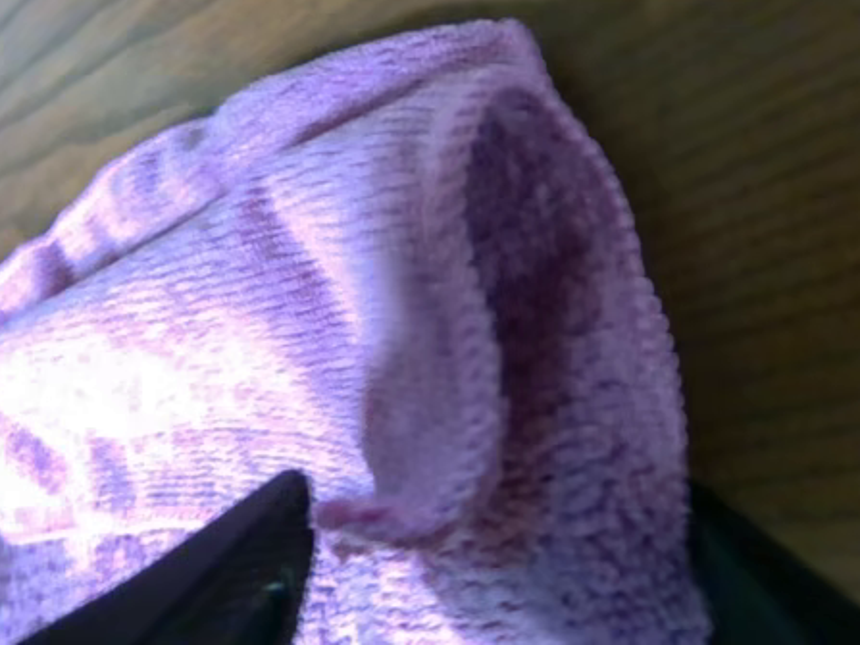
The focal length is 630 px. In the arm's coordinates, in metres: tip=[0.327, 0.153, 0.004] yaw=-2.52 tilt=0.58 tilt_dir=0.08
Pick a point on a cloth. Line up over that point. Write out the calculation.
Cloth: at (331, 295)
Where the gripper would land: (489, 525)
Offset right in the image ≈ -0.026 m
Offset up in the image ≈ 0.034 m
Image right, in the arm's axes = (cos(yaw), sin(yaw)) = (cos(-2.52), sin(-2.52)) = (-0.813, -0.582)
Image up, in the arm's axes = (-sin(yaw), cos(yaw)) = (0.582, -0.813)
Move = offset right × image right + offset up × image up = -0.026 × (-0.813, -0.582) + 0.034 × (0.582, -0.813) = (0.041, -0.013) m
New position = tip + move = (0.327, 0.153) + (0.041, -0.013) = (0.368, 0.140) m
Distance to move = √(0.041² + (-0.013)²) = 0.043 m
Lined up before moving (within 0.02 m)? 0.043 ≥ 0.02, so no
